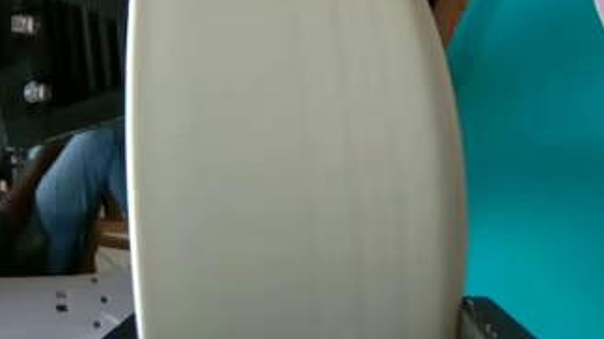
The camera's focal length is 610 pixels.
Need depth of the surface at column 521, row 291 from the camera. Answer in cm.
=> 39.1 cm
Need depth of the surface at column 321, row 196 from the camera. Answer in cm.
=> 8.3 cm
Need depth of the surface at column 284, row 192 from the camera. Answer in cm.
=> 8.1 cm
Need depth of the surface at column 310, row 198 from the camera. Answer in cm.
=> 8.2 cm
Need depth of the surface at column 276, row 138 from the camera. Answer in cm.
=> 8.2 cm
